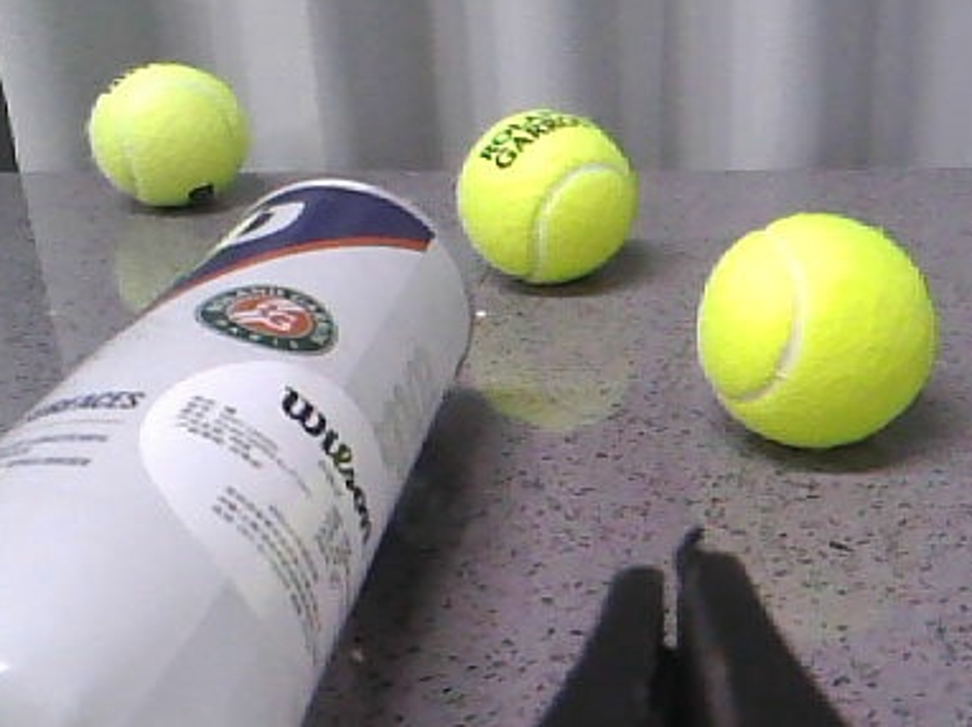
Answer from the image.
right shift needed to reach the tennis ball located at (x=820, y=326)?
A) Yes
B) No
A
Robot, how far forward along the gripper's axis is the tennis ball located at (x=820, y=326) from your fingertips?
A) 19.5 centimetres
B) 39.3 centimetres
A
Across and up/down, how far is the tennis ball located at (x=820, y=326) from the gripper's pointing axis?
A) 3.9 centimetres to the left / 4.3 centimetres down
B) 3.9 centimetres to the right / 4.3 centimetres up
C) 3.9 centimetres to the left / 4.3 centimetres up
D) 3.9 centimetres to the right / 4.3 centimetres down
D
